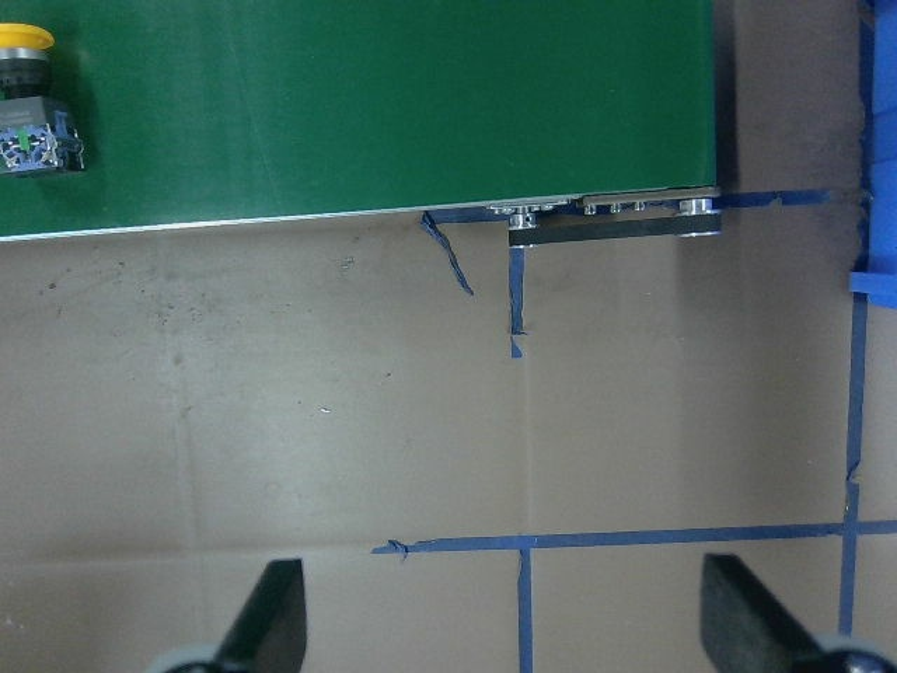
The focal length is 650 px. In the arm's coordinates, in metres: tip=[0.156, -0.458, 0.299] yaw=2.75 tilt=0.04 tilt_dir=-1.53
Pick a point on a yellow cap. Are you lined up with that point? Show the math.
Yellow cap: pixel (25, 35)
Where the gripper would land: (477, 387)
Error right in the image ≈ -0.250 m
Error up in the image ≈ 0.215 m
Image right, in the arm's axes = (cos(yaw), sin(yaw)) = (cos(2.75), sin(2.75)) = (-0.924, 0.382)
Image up, in the arm's axes = (-sin(yaw), cos(yaw)) = (-0.382, -0.924)
Move = error right * image right + error up * image up = -0.250 * (-0.924, 0.382) + 0.215 * (-0.382, -0.924) = (0.149, -0.294) m
Goal = tip + move = (0.156, -0.458) + (0.149, -0.294) = (0.305, -0.752) m
Length of the move = sqrt(0.149^2 + (-0.294)^2) = 0.330 m
Lined up (within 0.02 m)? 0.330 >= 0.02, so no
